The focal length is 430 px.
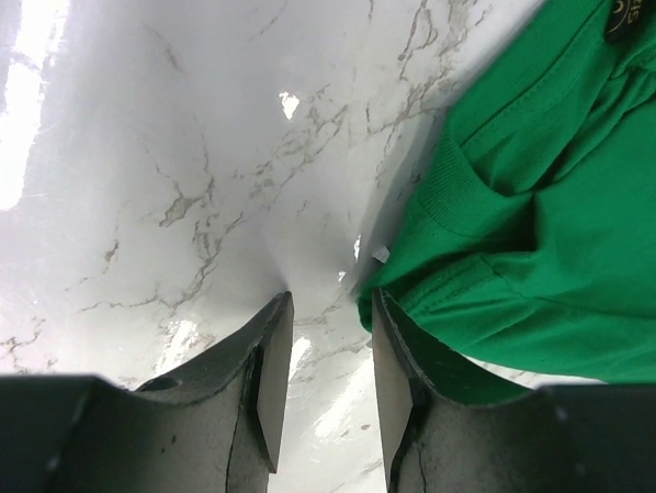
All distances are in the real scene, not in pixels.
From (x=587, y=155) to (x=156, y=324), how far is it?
6.34 inches

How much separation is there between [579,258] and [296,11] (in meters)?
0.152

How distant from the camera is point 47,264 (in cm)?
11.5

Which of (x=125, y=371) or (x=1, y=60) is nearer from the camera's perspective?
(x=1, y=60)

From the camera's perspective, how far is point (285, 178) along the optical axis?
12.5 centimetres

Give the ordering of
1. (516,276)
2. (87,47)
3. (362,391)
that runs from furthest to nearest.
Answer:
1. (362,391)
2. (516,276)
3. (87,47)

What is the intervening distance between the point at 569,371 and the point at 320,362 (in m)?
0.128

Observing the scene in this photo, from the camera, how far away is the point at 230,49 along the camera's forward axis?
0.331ft

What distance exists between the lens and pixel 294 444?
205mm

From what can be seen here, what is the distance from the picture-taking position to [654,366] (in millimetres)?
235

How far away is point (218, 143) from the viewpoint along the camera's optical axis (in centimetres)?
11.2

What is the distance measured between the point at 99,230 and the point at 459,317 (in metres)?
0.131

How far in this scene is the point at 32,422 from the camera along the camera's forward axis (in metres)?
0.032

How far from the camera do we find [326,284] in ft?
0.503

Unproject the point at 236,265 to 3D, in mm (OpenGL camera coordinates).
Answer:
(-29, -6, -136)

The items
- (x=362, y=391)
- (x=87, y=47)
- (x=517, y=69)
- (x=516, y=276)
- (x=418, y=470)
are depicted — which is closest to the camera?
(x=418, y=470)

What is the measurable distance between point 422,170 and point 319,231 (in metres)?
0.039

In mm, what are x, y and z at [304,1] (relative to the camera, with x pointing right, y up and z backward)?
(-6, 57, -100)

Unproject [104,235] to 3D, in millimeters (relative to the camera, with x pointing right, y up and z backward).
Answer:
(-60, 3, -116)

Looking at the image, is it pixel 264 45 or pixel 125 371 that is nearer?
pixel 264 45

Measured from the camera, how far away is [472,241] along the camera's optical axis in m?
0.152

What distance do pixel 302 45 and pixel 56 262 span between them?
3.39 inches

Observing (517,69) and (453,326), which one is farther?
(453,326)
